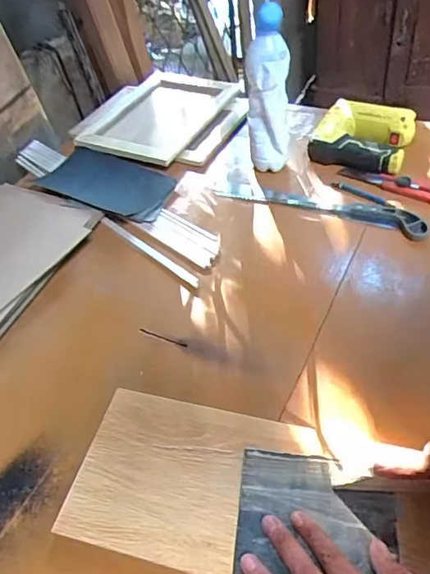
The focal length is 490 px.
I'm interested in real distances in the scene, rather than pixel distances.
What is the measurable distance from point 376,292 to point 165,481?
42.0cm

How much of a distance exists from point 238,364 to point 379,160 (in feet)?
1.372

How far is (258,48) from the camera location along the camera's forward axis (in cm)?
68.5

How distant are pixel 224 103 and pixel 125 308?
20.04 inches

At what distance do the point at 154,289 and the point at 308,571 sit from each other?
1.271ft

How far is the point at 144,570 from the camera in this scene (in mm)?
423

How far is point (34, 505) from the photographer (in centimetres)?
48.2

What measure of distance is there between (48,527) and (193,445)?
154 millimetres

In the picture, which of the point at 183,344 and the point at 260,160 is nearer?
the point at 183,344

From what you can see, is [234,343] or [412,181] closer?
[234,343]

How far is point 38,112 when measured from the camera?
94.5 centimetres

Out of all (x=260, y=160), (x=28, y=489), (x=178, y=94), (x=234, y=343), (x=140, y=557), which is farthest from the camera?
(x=178, y=94)

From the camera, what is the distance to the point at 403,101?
6.695ft

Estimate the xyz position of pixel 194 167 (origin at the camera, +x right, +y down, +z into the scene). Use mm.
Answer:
(-36, -203, 842)

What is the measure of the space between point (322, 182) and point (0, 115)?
58.2cm

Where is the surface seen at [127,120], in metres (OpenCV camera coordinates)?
(-0.169, -0.322, 0.956)

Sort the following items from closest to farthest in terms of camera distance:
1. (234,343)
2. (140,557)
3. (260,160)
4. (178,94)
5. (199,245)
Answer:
1. (140,557)
2. (234,343)
3. (199,245)
4. (260,160)
5. (178,94)

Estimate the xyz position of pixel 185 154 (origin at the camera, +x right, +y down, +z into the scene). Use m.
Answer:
(-0.050, -0.228, 0.851)

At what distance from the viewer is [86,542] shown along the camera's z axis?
44.2cm

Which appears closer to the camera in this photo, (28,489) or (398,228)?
(28,489)

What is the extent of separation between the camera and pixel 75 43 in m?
1.064

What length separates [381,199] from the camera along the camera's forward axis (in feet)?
2.467

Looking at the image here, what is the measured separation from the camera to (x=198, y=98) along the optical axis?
96.4cm
